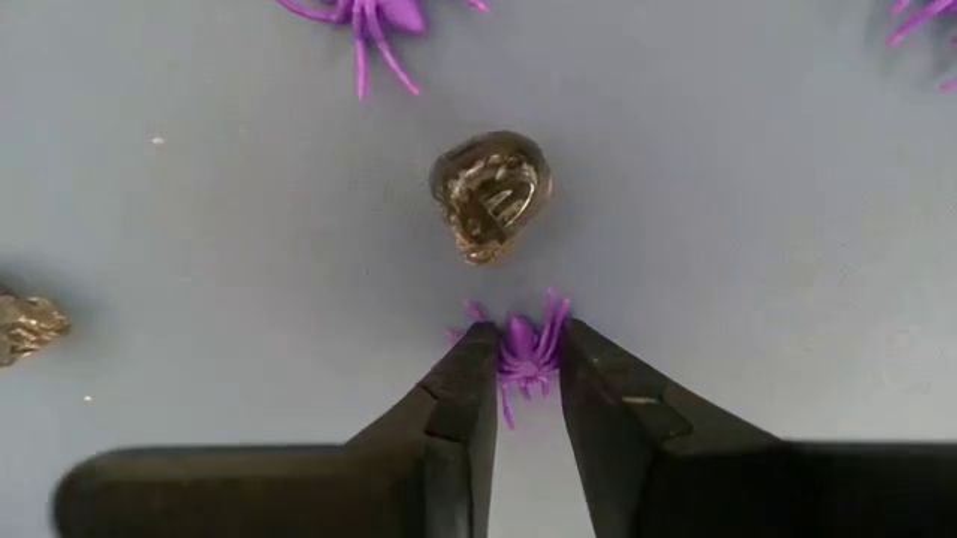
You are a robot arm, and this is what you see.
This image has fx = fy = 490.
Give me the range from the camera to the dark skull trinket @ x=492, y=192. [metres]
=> 0.084 metres
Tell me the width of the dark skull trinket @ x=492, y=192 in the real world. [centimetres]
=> 2.0 centimetres
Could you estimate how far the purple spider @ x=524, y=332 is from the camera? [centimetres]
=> 10.0 centimetres
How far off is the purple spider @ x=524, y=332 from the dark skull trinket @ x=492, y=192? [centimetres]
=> 3.2 centimetres
